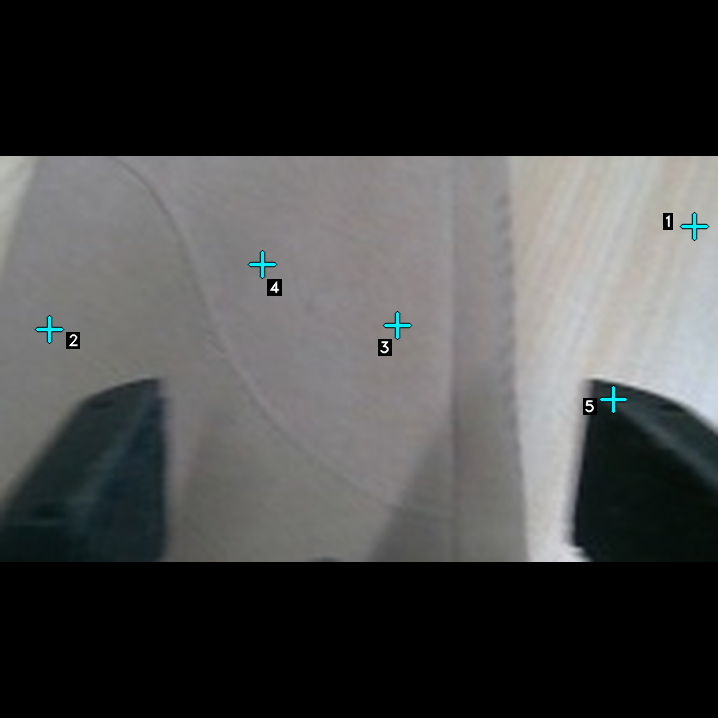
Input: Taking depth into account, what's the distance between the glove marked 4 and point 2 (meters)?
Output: 0.046
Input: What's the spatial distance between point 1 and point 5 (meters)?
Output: 0.112
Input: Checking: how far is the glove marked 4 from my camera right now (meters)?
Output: 0.169
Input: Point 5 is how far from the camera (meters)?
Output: 0.093
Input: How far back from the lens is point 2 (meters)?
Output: 0.153
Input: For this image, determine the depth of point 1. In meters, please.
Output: 0.189
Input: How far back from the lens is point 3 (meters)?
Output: 0.167
